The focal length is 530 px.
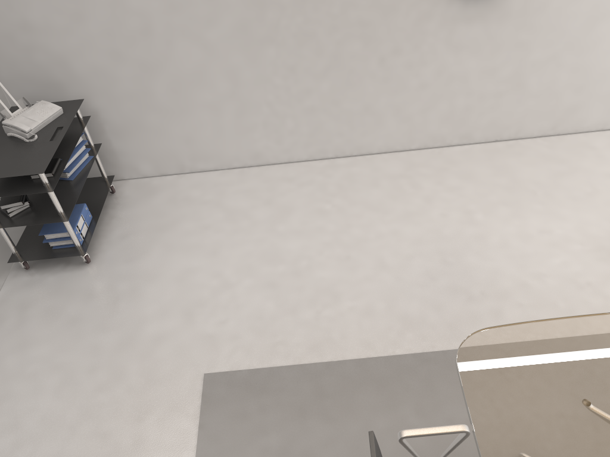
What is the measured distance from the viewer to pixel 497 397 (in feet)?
6.77

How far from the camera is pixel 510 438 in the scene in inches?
76.3

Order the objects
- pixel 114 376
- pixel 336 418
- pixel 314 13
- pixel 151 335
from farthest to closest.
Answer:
1. pixel 314 13
2. pixel 151 335
3. pixel 114 376
4. pixel 336 418

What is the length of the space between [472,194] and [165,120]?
254 centimetres

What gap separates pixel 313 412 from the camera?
2.87 metres

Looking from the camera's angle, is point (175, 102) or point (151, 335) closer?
point (151, 335)

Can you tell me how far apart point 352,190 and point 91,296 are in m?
2.12

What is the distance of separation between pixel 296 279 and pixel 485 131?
2231mm

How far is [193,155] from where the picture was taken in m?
4.57

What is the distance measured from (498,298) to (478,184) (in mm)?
1197

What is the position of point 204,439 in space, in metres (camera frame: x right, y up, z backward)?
(-0.54, -1.12, -2.80)

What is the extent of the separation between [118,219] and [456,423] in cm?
297

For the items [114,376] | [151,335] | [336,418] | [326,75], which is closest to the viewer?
[336,418]

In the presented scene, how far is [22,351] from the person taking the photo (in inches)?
132

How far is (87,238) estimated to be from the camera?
3.92 meters

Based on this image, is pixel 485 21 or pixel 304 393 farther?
pixel 485 21

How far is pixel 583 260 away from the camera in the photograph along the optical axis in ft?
11.5

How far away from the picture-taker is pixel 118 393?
3067mm

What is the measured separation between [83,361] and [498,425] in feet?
8.04

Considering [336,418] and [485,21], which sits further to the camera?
[485,21]

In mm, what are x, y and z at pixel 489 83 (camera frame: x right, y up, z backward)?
(1491, 1178, -4272)

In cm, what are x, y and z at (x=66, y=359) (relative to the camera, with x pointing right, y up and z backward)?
(-148, -81, -328)

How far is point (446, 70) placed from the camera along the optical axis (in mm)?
4183
